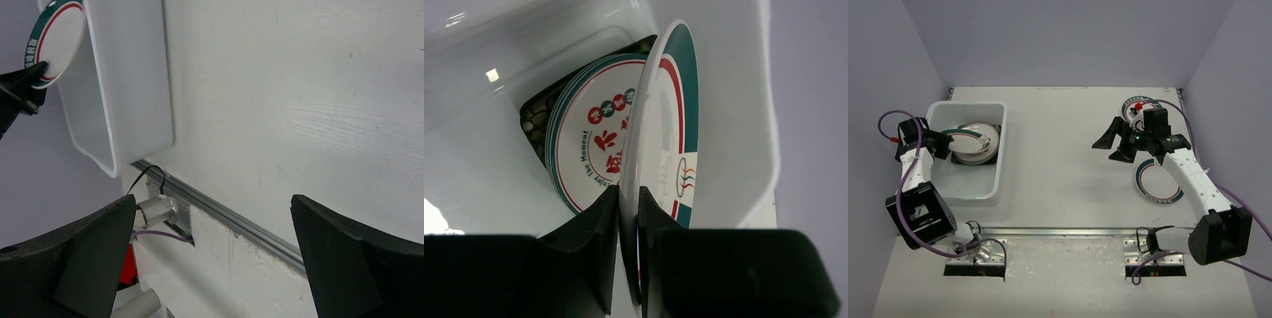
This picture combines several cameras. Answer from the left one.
> find the forward offset of the bin at (133,86) from the fingertips along the gripper's pointing direction
Use a full sentence.
Along the gripper's pointing direction, the bin at (133,86) lies ahead of the fingertips by 315 millimeters.
> Align with the bin at (133,86): left or right? Use a full sentence.
With the gripper as reference, the bin at (133,86) sits to the left.
